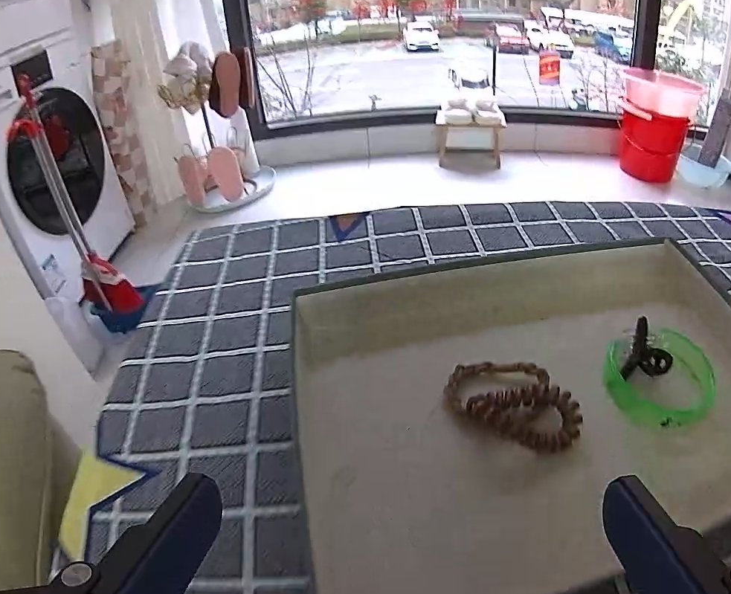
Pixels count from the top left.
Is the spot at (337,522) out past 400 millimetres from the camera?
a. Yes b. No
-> b
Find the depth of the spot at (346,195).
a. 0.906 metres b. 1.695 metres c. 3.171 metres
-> b
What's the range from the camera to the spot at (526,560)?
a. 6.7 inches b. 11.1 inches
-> a
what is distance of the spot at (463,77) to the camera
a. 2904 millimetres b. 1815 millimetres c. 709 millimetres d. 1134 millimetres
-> b
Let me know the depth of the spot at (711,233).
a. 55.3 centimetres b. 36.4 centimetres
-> b
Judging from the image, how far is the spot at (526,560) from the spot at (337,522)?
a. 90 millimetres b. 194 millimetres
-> a
